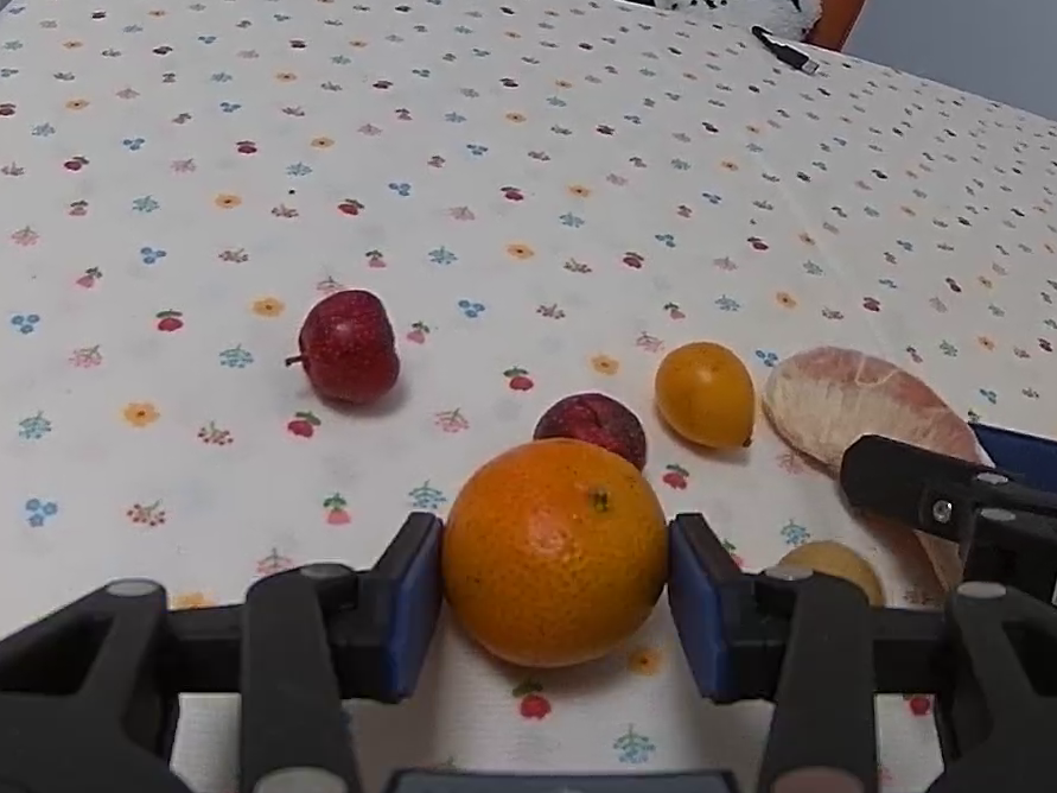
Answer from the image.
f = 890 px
Which half of the frame is the better place to drop a tool that must not touch the brighter red fruit at (351,346), right or left?
right
Which half of the photo should I crop off to remove the brighter red fruit at (351,346), left or right?
left
